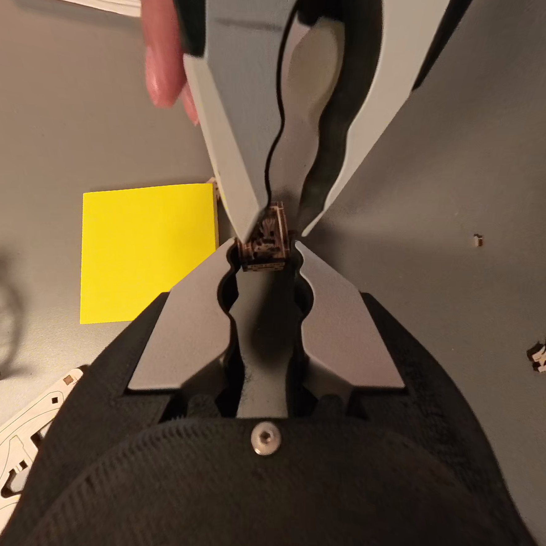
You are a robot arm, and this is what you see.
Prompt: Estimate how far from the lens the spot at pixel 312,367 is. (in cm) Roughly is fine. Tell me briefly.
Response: That's 7 centimetres.

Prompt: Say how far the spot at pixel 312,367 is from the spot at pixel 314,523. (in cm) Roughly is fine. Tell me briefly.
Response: About 3 centimetres.

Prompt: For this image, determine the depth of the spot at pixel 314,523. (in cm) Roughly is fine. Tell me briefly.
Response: 4 centimetres.

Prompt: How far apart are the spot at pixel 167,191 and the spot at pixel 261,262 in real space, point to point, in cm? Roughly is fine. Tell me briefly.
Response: It comes to 7 centimetres.

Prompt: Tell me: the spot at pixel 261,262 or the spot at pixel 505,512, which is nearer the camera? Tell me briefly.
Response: Should be the spot at pixel 505,512.

